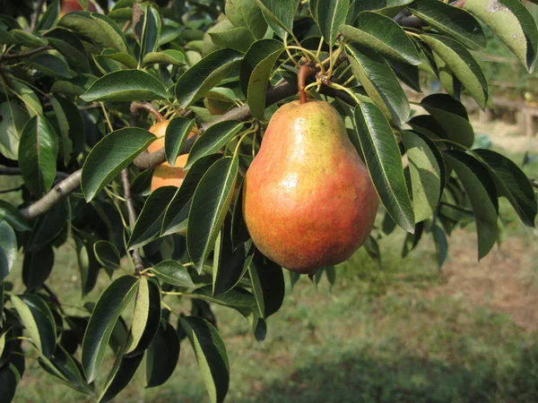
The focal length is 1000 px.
Estimate the camera's range to the fruit stem attachment at (302, 81). Reply in plain English. Roughly 62.8 cm.
Where along the depth axis is the pear at (308, 190), counting from the camera? Reply in plain English. It's roughly 59.4 cm from the lens.
Tell which is farther away: the spot at pixel (95, 30) or the green leaf at (384, 163). Reply in plain English. The spot at pixel (95, 30) is the more distant one.
The spot at pixel (240, 261) — depth? Reply in plain English. About 67.2 cm from the camera.
depth from camera for the spot at pixel (336, 45)
Reply in plain English. Approximately 63.2 cm.
